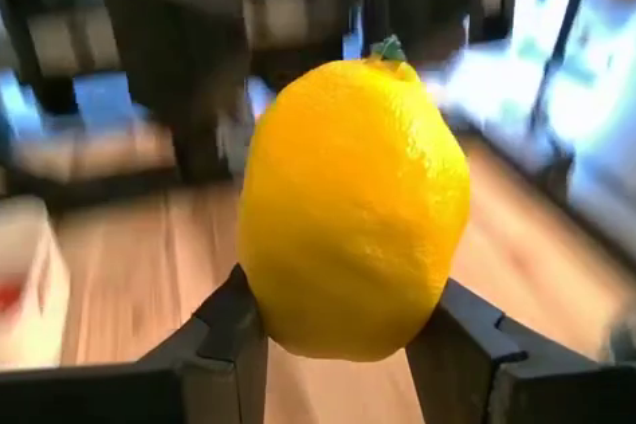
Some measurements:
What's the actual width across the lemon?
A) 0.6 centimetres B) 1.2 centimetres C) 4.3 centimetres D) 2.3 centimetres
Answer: C
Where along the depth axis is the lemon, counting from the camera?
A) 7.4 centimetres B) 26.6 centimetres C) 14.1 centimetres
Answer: A
